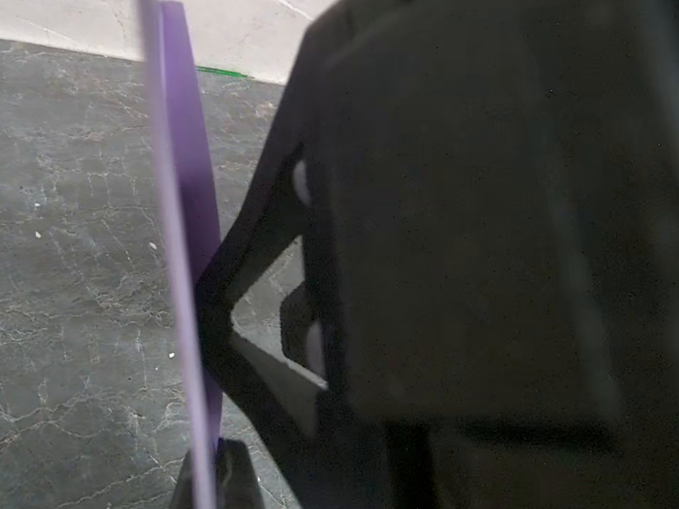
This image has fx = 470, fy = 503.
(1) How far away from the viewer does the spot at pixel 107,387 sit?
Solution: Depth: 0.228 m.
(2) How far away from the viewer does the spot at pixel 248,6 sit?
Solution: Depth: 0.473 m.
(3) How far away from the viewer does the spot at pixel 57,133 sit?
Solution: Depth: 0.315 m.
(4) How far away from the viewer does the spot at pixel 65,180 sit?
Solution: Depth: 0.292 m.
